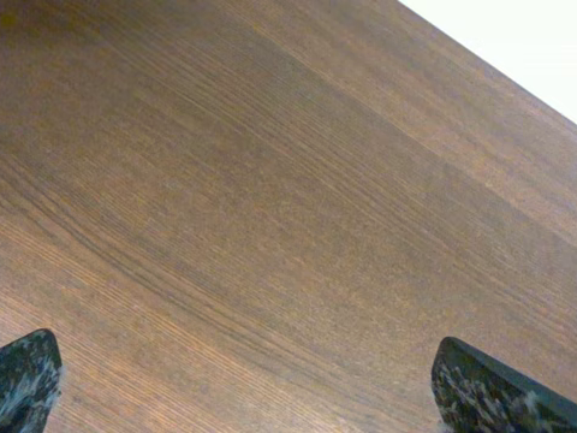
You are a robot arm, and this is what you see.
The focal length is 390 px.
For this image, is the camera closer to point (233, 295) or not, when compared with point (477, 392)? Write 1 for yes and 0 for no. 0
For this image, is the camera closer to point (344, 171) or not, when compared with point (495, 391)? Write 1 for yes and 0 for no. 0
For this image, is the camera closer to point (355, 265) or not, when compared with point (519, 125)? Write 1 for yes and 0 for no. 1
